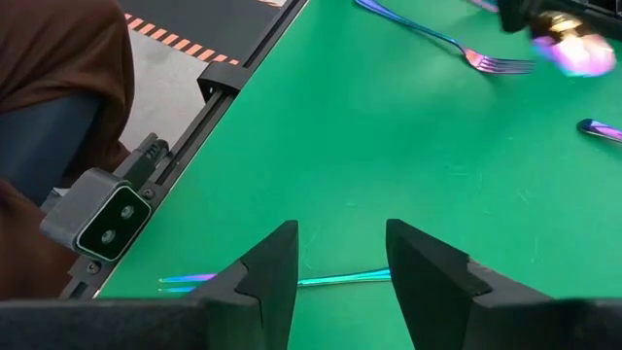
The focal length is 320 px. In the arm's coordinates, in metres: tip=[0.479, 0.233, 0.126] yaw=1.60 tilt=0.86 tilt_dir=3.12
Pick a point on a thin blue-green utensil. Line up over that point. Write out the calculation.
Thin blue-green utensil: at (340, 279)
Where the gripper would land: (317, 289)
Error right in the picture ~ 0.015 m
Error up in the picture ~ 0.007 m
Picture right, in the arm's axes = (cos(yaw), sin(yaw)) = (cos(1.60), sin(1.60)) = (-0.029, 1.000)
Picture up, in the arm's axes = (-sin(yaw), cos(yaw)) = (-1.000, -0.029)
Move = error right * picture right + error up * picture up = 0.015 * (-0.029, 1.000) + 0.007 * (-1.000, -0.029) = (-0.007, 0.015) m
New position = tip + move = (0.479, 0.233) + (-0.007, 0.015) = (0.472, 0.248) m
Length of the move = sqrt((-0.007)**2 + 0.015**2) = 0.017 m
Lined up before the move (within 0.02 m)? 0.017 < 0.02, so yes
